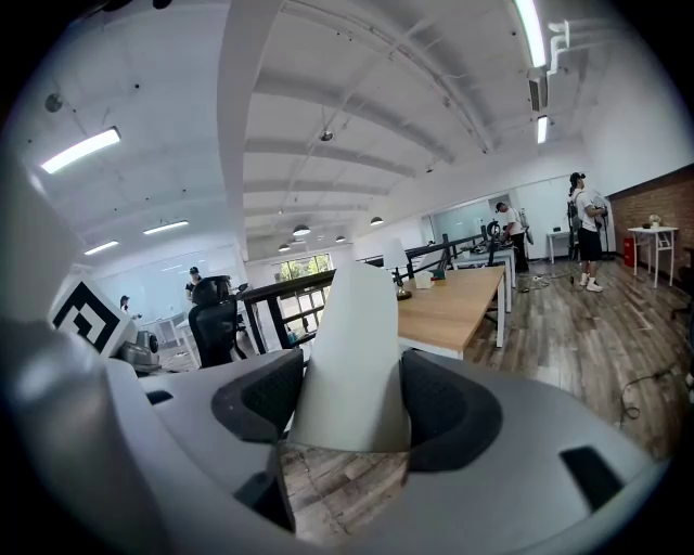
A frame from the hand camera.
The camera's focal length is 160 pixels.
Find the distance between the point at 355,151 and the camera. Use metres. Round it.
3.67 metres

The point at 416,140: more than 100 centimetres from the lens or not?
yep

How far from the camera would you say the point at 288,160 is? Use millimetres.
3448 millimetres

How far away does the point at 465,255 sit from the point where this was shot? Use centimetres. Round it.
206 centimetres

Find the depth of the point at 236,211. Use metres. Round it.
2.25 metres

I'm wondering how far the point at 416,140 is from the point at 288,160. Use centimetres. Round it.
313 centimetres

